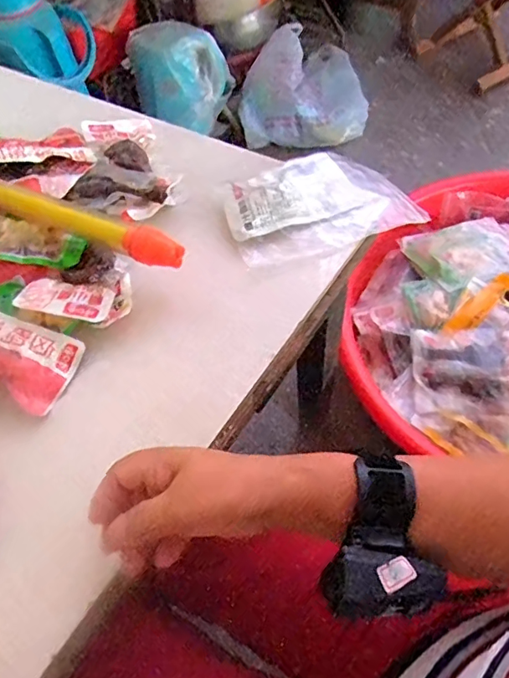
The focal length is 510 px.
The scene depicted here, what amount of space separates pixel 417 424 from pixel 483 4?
1104 millimetres

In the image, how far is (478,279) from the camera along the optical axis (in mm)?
792

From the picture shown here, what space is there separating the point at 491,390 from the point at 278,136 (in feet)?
2.68

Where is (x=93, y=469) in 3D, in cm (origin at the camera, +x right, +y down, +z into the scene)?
(-12.5, 10.2, 39.8)

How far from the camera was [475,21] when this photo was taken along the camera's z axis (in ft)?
4.19

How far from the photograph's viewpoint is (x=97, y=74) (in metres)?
1.14

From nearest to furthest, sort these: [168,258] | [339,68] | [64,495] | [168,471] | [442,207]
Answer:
[168,471] → [64,495] → [168,258] → [442,207] → [339,68]

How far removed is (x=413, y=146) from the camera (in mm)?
1290

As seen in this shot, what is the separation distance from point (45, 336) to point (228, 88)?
935 mm

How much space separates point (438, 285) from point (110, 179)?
1.687 feet

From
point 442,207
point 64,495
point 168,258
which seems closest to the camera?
point 64,495

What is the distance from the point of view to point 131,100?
3.927 ft

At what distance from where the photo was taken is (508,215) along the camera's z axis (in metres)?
0.93

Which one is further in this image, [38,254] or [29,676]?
[38,254]

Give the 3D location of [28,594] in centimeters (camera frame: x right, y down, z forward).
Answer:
(-15.0, 17.0, 34.1)

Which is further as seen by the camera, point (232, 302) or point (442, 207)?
point (442, 207)

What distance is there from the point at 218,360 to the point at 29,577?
21.2 centimetres

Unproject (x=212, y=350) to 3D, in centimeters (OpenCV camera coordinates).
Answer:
(-3.8, 1.0, 45.6)

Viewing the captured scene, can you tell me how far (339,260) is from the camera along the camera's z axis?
1.595ft

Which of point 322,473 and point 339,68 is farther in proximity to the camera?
point 339,68

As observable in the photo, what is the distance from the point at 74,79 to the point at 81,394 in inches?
33.94

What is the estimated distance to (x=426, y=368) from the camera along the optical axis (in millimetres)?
735

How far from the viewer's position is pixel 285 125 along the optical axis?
120.9cm
